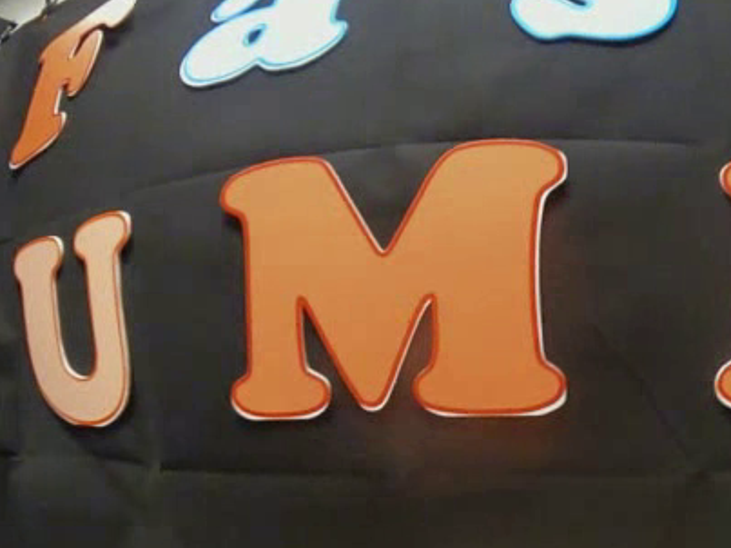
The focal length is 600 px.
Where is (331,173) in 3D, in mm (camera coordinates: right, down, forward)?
(-41, -118, 595)

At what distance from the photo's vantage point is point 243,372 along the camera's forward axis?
2.032ft

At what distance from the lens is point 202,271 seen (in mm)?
640

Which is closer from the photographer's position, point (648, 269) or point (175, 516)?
point (648, 269)

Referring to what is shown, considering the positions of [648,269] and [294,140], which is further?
[294,140]

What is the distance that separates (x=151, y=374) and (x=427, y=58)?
492 millimetres

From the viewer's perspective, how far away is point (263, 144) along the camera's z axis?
63.0 cm

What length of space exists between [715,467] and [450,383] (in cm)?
28.5

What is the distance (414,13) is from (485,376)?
46.2 centimetres

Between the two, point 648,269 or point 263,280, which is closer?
point 648,269

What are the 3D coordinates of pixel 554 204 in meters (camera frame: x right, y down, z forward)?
(0.170, -0.079, 0.528)

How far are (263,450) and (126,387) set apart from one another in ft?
0.707

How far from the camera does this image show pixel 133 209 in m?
0.682

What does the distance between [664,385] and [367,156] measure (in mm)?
393

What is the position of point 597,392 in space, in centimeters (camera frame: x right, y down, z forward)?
(21.8, 12.5, 50.6)

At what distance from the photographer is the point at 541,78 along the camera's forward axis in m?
0.547

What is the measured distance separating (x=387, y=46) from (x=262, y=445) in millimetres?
504

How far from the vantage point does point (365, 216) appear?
57.9cm

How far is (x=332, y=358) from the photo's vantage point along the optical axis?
58.2 centimetres

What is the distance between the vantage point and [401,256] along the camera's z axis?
0.563 meters

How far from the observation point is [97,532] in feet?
2.370
